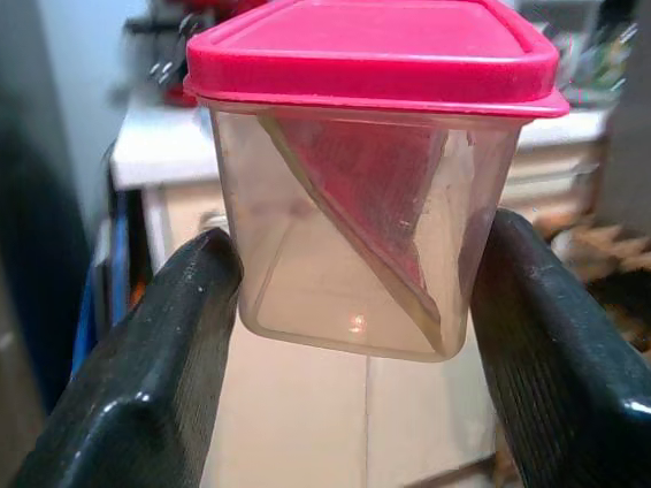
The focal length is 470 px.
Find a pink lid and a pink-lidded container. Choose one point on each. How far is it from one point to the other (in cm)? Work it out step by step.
Pink lid: pixel (378, 51), depth ≈ 7.2 cm
Pink-lidded container: pixel (372, 113), depth ≈ 7.5 cm
Gap in the image plane ≈ 0.9 cm
Depth gap = 7.5 - 7.2 = 0.3 cm
Straight-line distance = sqrt(gap in the image plane^2 + depth gap^2) = sqrt(0.9^2 + 0.3^2) = 0.9 cm
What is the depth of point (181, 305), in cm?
7.2
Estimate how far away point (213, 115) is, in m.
0.08
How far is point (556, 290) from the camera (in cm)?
6.9
